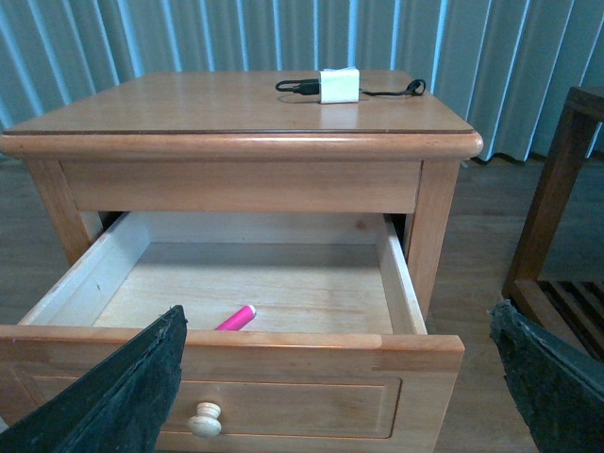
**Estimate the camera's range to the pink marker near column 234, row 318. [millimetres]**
407mm, roughly.

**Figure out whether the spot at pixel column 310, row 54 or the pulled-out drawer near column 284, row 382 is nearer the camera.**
It looks like the pulled-out drawer near column 284, row 382 is nearer.

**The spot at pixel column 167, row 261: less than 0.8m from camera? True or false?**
True

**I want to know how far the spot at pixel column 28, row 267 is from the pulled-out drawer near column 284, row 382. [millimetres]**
I'd say 1058mm.

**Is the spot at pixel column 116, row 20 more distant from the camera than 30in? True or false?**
True

